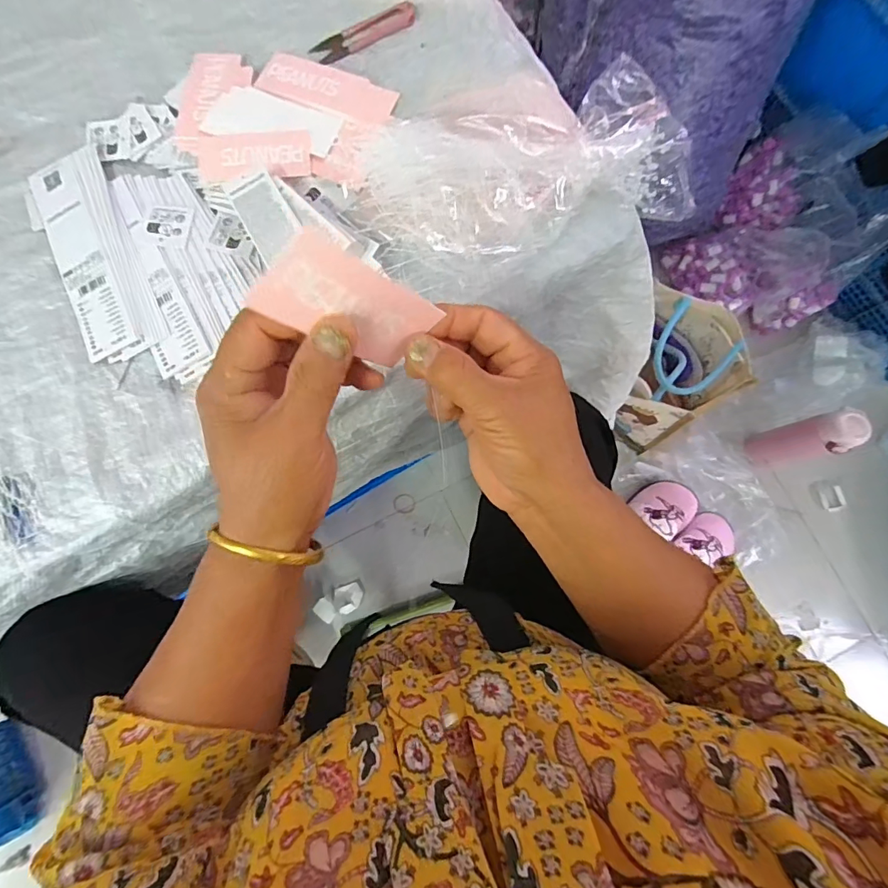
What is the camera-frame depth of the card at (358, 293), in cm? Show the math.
Edges: (270, 267), (403, 355)
Actual span parallel to the image plane ~ 7.5 cm
Span in the image = sqrt((403 - 270)**2 + (355 - 267)**2) = 159 px
Focal length ~ 460 px
Depth = focal length * actual span / span in the image = 460 * 7.5 / 159 = 21.7 cm
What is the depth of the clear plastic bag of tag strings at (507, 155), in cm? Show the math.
Edges: (362, 203), (687, 133)
Actual span parallel to the image plane ~ 27.5 cm
Span in the image = sqrt((687 - 362)**2 + (203 - 133)**2) = 332 px
Depth = focal length * actual span / span in the image = 460 * 27.5 / 332 = 38.1 cm
